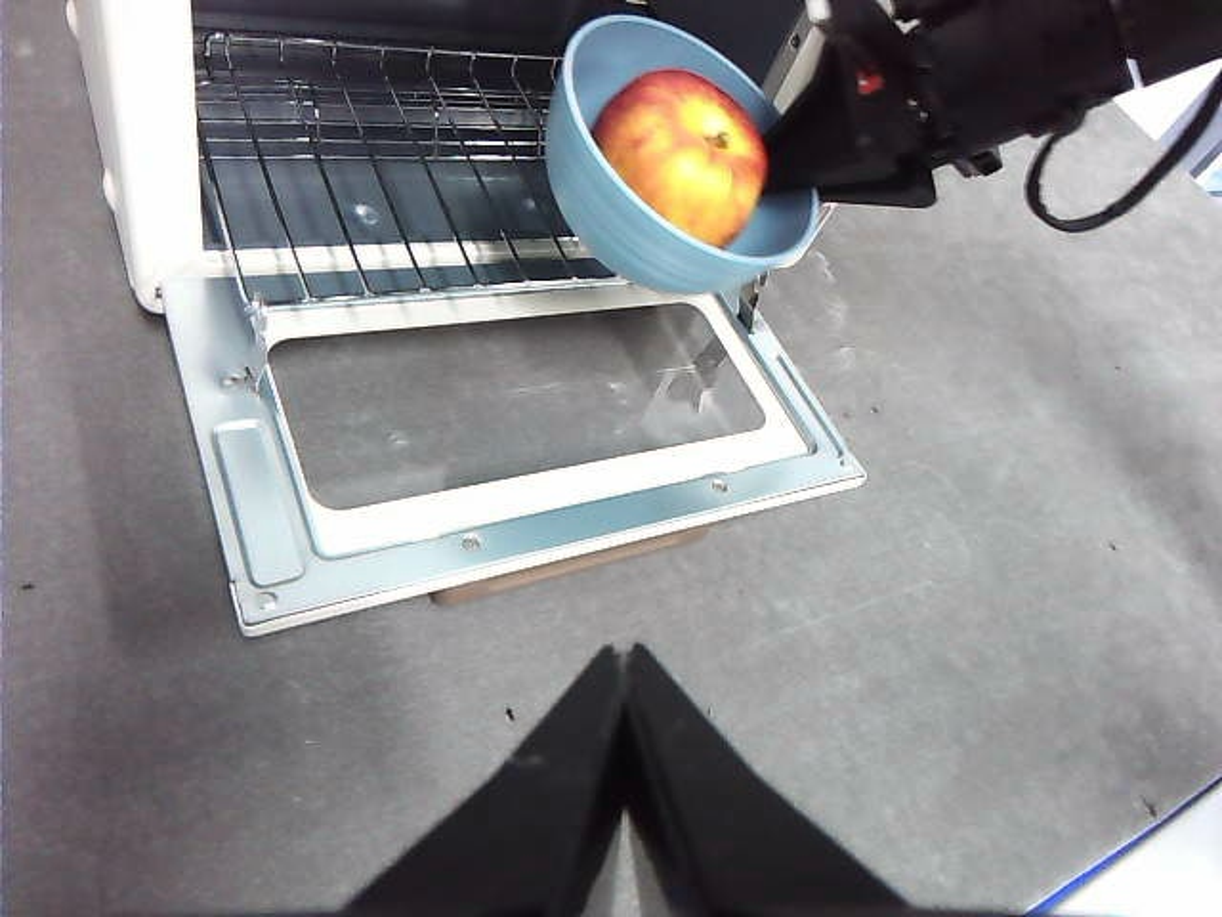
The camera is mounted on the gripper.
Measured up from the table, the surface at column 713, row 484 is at 40 millimeters.
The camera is 337 millimeters above the table.
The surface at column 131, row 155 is 105 millimeters above the table.
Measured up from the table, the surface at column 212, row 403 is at 40 millimeters.
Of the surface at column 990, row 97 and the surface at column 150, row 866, the surface at column 150, row 866 is lower.
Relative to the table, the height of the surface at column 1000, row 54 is 226 millimeters.
